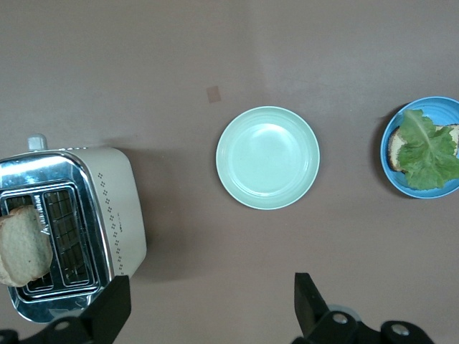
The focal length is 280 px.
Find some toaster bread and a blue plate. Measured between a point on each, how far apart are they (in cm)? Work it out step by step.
Toaster bread: at (26, 244), depth: about 37.4 cm
Blue plate: at (424, 191), depth: about 55.1 cm
Gap across the image: about 66.7 cm
Depth gap = 55.1 - 37.4 = 17.7 cm
Distance = sqrt(gap across the image^2 + depth gap^2) = sqrt(66.7^2 + 17.7^2) = 69.0 cm
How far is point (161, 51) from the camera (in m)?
0.529
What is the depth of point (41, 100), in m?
0.537
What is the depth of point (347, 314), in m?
0.105
